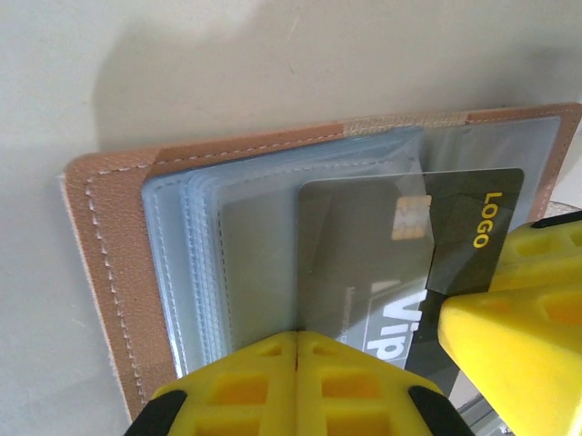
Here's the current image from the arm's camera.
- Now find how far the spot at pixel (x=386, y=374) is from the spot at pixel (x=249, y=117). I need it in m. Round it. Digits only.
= 0.06
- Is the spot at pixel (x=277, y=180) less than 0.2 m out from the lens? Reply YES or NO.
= YES
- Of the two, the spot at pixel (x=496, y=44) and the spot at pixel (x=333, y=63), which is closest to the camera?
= spot at pixel (x=333, y=63)
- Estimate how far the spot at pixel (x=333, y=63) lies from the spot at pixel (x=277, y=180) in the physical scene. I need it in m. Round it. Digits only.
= 0.03
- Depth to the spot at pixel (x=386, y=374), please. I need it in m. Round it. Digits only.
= 0.07
